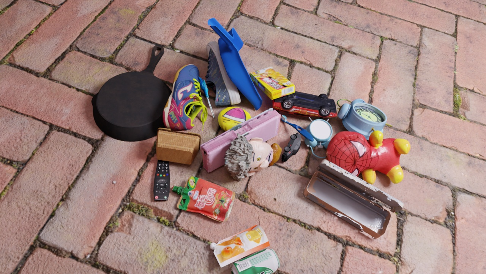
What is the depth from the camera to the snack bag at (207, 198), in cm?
84.7
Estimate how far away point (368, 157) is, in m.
0.868
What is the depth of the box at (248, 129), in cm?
91.4
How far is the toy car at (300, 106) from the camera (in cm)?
101.6
